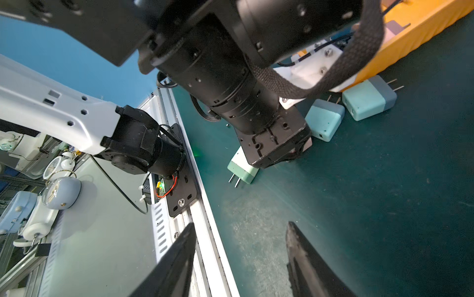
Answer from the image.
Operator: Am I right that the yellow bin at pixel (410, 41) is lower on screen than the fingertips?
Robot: No.
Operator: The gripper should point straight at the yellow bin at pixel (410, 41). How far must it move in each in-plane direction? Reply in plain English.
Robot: Shift it 205mm right and 99mm up.
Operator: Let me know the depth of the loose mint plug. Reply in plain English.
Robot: Depth: 259mm.
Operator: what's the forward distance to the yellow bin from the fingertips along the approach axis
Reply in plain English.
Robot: Still 170mm.
